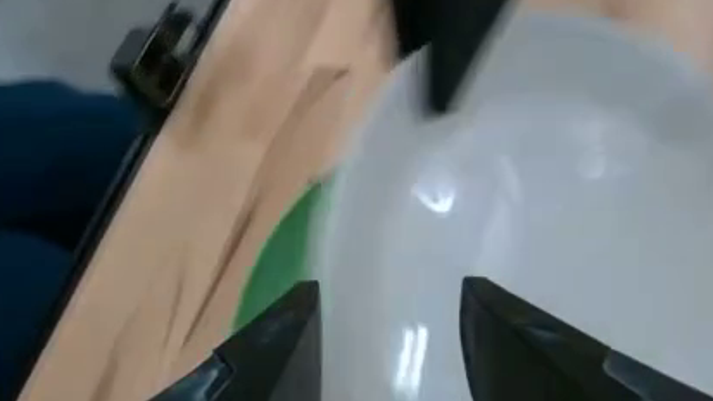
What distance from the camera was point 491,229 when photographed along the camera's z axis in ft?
0.582

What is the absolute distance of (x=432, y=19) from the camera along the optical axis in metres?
0.158

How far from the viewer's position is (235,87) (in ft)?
1.402

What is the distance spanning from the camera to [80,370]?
13.13 inches

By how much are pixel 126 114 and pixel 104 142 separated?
4.5 centimetres

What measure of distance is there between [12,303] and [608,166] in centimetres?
65.9

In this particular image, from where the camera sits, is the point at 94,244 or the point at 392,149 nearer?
the point at 392,149

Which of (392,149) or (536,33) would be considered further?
(536,33)

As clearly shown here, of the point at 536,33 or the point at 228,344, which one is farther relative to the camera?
the point at 536,33

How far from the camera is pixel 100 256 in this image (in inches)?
14.76

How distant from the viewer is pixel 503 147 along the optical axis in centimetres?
18.5

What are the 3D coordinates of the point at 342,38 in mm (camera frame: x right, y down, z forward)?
(-11, -122, 427)

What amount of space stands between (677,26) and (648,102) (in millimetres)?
208

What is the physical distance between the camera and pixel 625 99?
7.75 inches

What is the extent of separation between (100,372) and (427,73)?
0.920 ft

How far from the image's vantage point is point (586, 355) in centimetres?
7.2

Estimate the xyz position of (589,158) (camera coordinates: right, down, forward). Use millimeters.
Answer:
(80, -14, 195)

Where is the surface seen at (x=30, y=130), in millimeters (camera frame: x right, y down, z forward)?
(-403, -86, 675)

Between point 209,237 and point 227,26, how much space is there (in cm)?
19.8

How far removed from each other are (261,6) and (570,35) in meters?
0.337

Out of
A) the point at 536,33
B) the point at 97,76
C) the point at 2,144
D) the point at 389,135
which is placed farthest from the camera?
the point at 97,76

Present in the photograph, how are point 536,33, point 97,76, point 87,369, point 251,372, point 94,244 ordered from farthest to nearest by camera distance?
point 97,76
point 94,244
point 87,369
point 536,33
point 251,372

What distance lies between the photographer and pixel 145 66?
15.81 inches
